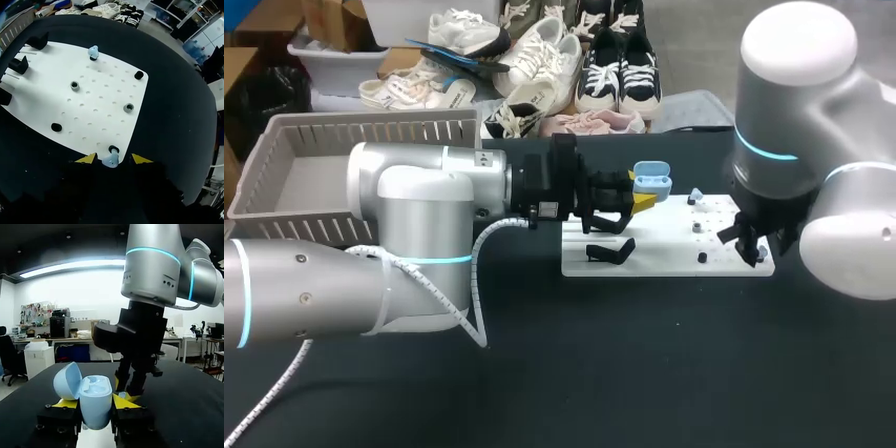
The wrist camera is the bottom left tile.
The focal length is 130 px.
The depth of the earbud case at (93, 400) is 0.09m.
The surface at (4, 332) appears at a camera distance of 1.60m.
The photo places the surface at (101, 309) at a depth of 3.07m.
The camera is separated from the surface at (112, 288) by 3.06m.
